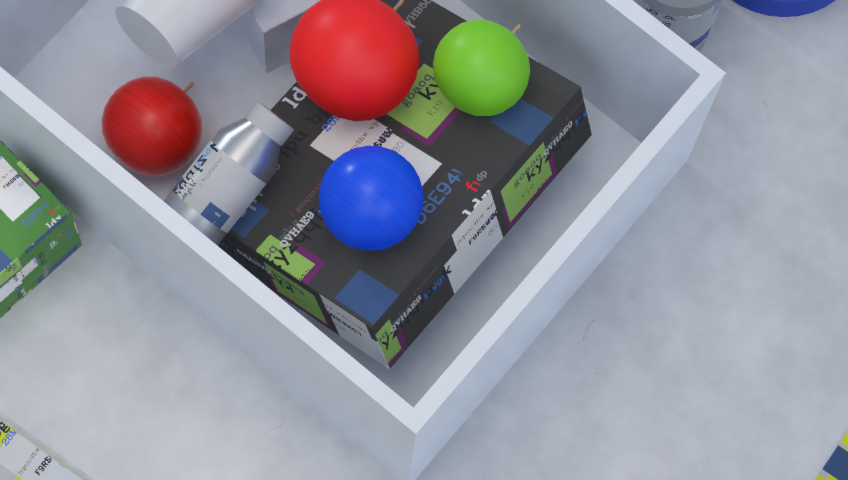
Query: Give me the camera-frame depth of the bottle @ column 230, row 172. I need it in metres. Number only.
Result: 1.52
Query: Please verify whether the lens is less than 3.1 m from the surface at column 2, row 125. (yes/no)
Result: yes
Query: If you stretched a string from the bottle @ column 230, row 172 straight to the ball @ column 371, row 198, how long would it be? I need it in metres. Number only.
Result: 0.10
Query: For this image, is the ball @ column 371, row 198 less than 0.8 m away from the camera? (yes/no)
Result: no
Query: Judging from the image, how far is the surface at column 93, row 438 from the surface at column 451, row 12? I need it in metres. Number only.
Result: 0.37
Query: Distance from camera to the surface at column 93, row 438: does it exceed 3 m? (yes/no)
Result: no
